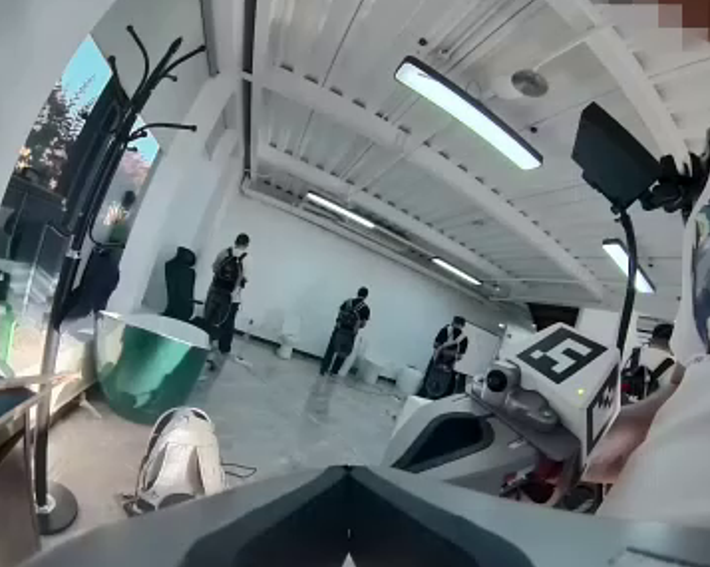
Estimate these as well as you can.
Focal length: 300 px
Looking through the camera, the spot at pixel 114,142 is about seventy-three centimetres away.
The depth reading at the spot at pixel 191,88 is one hundred ninety-five centimetres.
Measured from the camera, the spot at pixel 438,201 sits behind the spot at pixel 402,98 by one hundred forty-six centimetres.
